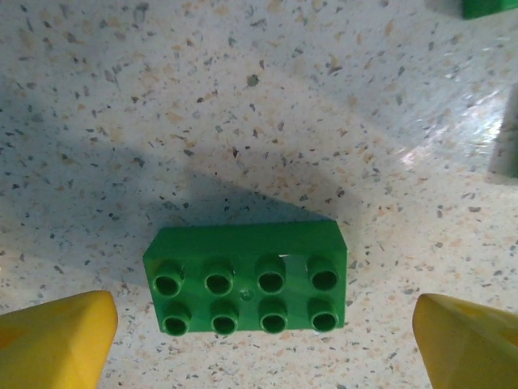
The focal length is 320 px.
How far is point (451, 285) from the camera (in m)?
0.12
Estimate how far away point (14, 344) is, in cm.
6.2
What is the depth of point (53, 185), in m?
0.11
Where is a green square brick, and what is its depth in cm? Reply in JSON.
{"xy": [272, 279], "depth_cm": 9.7}
